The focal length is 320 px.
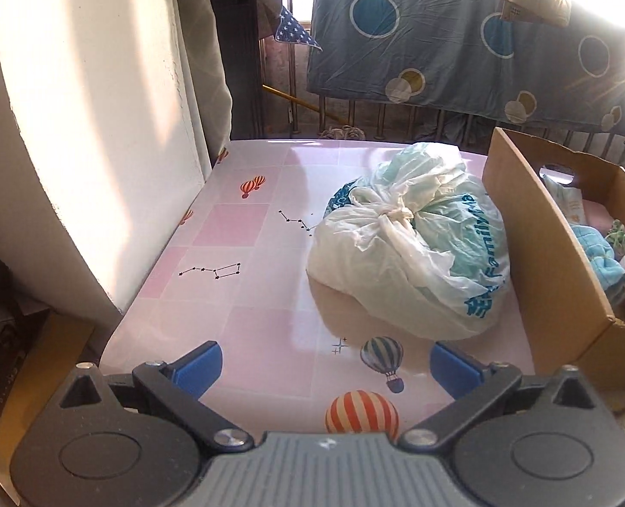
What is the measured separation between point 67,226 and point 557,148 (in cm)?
69.4

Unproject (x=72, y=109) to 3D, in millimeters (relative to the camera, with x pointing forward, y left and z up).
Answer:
(233, 242, 147)

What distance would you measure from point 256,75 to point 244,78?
96mm

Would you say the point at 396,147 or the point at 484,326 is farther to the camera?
the point at 396,147

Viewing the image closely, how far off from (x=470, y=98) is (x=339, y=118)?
2.235ft

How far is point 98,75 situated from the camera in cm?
25.4

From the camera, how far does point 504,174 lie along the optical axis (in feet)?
1.270

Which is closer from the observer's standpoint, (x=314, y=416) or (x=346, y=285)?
(x=314, y=416)

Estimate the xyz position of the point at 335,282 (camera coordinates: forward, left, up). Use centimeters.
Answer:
(32.5, -2.4, -2.9)

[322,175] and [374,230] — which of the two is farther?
[322,175]

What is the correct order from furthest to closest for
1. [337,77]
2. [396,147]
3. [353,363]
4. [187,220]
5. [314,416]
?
[337,77], [396,147], [187,220], [353,363], [314,416]

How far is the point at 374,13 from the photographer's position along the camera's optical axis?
110.4 centimetres

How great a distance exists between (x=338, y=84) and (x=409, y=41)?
0.399 meters

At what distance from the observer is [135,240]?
37.9 cm

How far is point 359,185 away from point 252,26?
0.669 m

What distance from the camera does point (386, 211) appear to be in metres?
0.324

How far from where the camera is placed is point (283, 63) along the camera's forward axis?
1439mm

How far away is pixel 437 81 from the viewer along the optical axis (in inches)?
49.91

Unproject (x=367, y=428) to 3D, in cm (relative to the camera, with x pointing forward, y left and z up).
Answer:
(24.3, -4.5, -14.8)

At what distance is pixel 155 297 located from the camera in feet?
1.199

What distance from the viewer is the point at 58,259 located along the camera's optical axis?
0.299m

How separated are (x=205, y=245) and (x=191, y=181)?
0.143 meters

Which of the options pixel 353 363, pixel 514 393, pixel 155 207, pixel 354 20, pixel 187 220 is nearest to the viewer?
pixel 514 393
